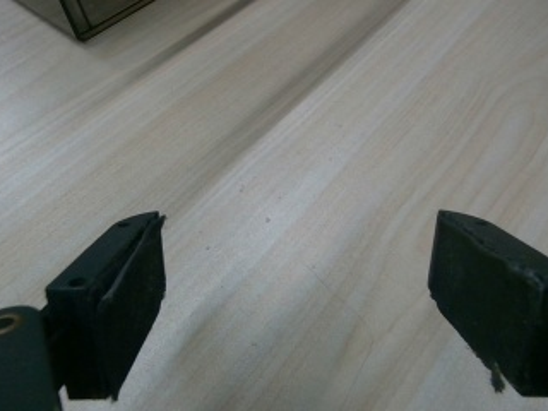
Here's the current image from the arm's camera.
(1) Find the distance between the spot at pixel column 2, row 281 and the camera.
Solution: 130 mm from the camera.
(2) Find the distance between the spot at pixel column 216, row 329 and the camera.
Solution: 124 mm from the camera.
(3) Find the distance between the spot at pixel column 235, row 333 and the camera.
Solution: 123 mm from the camera.
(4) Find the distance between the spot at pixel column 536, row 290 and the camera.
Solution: 64 mm from the camera.
